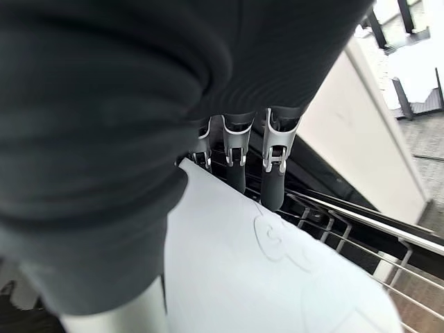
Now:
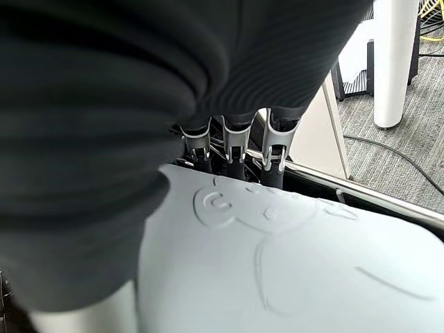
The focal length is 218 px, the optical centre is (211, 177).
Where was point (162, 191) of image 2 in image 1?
on the gripper
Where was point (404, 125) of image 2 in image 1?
out of view
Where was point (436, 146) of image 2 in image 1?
out of view
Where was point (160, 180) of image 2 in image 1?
on the gripper
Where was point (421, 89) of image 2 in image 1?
out of view
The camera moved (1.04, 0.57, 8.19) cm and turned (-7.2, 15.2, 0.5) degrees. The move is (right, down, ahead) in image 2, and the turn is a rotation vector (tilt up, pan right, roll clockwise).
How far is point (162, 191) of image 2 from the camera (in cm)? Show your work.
Same point in image 1: it moves with the camera, so can't triangulate
Depth ≈ 6.5 cm
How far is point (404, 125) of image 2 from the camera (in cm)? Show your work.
Same point in image 1: out of view, so can't triangulate
Depth ≈ 89.8 cm
